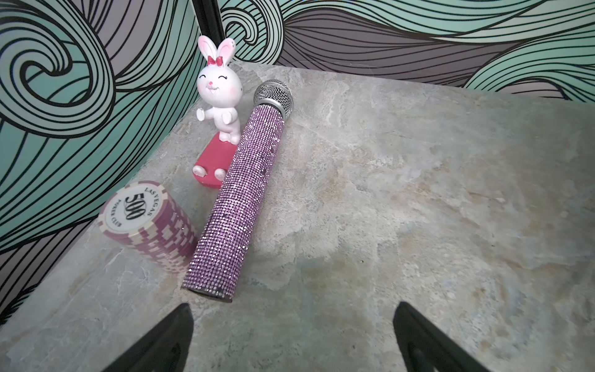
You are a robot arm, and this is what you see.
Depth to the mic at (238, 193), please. around 17.9 cm
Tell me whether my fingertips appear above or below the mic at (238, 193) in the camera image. below
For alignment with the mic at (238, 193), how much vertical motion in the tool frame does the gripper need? 0.5 cm up
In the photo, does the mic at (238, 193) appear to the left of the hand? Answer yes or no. yes
